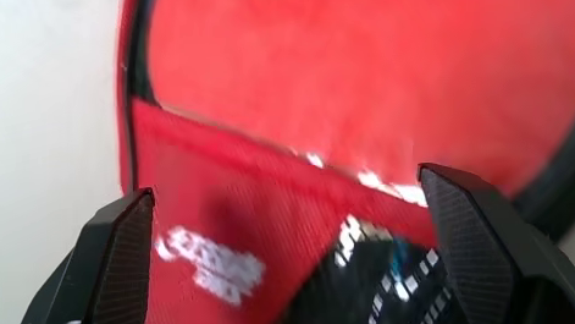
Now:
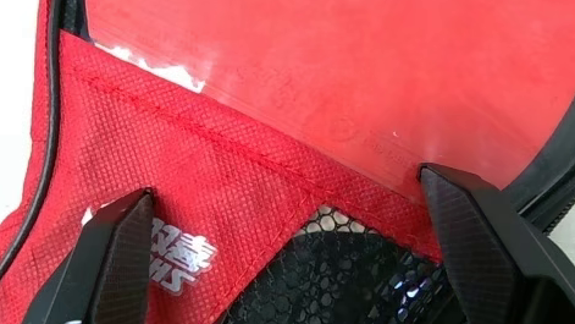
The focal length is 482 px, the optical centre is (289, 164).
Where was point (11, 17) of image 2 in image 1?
[100, 95]
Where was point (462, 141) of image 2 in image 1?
[494, 144]
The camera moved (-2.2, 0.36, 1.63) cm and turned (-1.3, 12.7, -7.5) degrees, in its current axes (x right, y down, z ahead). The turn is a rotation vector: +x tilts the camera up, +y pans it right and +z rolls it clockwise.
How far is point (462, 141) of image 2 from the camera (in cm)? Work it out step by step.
Same point in image 1: (494, 144)
Lens distortion: small
With the camera's turn undone = (494, 144) rotated by (1.3, -12.7, 7.5) degrees = (379, 153)
Shift in x = 379 - 462 = -83 px
Pixels from centre = 379 - 289 = 90 px
Depth = (focal length * move right - pixels from centre * move ahead) / shift = (482 * (-2.2) - 90 * 1.63) / (-83) = (-1060.4 - 146.7) / (-83) = -1207.1 / (-83) = 14.5 cm
